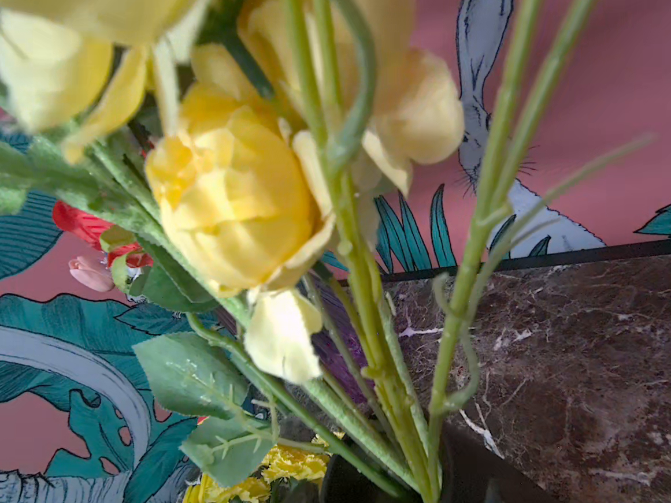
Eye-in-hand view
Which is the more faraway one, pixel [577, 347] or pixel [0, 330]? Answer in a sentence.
It's pixel [0, 330].

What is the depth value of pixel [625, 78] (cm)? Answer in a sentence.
I'd estimate 29.2 cm.

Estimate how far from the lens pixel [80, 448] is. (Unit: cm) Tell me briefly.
62.5 cm or so.

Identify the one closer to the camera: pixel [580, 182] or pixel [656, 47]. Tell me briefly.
Pixel [656, 47], I think.

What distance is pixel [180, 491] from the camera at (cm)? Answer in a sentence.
Its depth is about 66.5 cm.

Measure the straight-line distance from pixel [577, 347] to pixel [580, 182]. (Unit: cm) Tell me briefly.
Estimated: 15.9 cm.

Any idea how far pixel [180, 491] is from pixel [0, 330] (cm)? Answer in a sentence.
It's about 33.7 cm.

